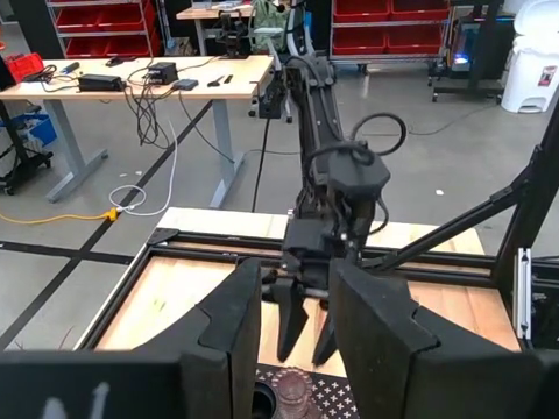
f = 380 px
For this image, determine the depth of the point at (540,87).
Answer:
326.0 centimetres.
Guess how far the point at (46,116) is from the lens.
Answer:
298.2 centimetres.
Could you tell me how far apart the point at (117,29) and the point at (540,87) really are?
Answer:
424.5 centimetres.
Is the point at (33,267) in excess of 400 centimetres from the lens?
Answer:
No.
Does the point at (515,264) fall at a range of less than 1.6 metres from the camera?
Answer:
Yes.
